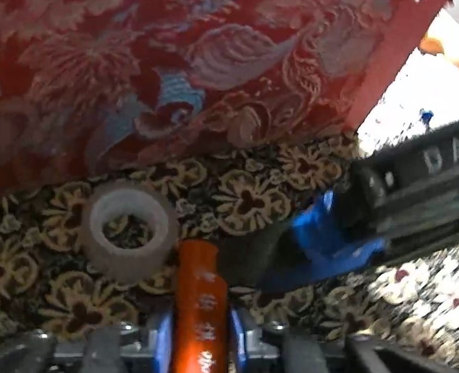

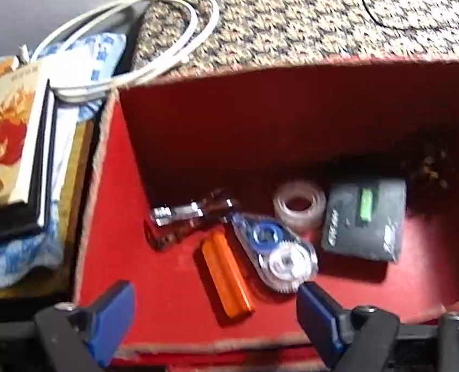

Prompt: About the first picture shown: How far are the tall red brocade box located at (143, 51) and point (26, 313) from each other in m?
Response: 0.112 metres

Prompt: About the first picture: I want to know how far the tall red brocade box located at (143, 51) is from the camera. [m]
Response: Looks like 0.131 metres.

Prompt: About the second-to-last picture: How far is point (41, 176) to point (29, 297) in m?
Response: About 0.056 metres, straight-line.

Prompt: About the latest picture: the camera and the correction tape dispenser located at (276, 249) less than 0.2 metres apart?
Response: No.

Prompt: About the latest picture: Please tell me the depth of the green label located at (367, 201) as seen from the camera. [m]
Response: The green label located at (367, 201) sits about 0.302 metres away.

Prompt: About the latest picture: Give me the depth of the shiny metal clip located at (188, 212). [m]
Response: Somewhere near 0.311 metres.

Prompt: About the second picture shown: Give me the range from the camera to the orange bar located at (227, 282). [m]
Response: 0.291 metres or so.

